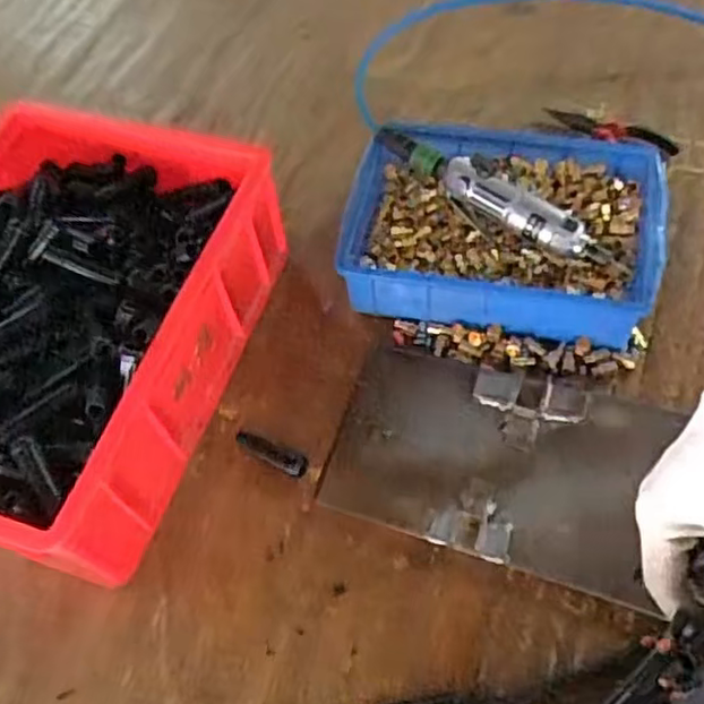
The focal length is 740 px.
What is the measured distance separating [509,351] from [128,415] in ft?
1.169

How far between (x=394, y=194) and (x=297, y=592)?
0.411m

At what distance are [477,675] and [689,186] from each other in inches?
21.85

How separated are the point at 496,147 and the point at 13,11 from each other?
0.909 metres

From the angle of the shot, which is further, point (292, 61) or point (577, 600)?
point (292, 61)

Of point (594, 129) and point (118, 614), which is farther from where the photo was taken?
point (594, 129)

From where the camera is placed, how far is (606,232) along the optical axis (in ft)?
2.332

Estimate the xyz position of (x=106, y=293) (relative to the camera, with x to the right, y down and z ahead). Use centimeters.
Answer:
(-21.2, -5.0, 63.8)

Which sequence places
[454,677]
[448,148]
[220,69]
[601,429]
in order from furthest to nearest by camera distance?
[220,69] → [448,148] → [601,429] → [454,677]

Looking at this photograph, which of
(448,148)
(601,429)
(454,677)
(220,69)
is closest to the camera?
(454,677)

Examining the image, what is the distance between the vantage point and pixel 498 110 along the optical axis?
95.6cm

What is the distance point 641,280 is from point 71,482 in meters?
0.519

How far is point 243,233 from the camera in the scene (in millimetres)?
709

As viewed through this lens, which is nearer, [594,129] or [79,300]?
[79,300]

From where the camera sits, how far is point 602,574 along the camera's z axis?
598mm

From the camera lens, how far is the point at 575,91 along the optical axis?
0.958 metres

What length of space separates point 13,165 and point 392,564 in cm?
55.5

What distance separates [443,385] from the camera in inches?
27.26

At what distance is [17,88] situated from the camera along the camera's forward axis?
1328 mm

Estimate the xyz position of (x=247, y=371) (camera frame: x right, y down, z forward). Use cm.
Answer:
(-10.4, 2.0, 73.4)

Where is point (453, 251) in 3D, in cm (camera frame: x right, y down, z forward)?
(10.3, -10.2, 75.2)

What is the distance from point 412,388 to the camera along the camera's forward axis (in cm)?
69.1

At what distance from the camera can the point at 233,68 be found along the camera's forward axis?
1.014m
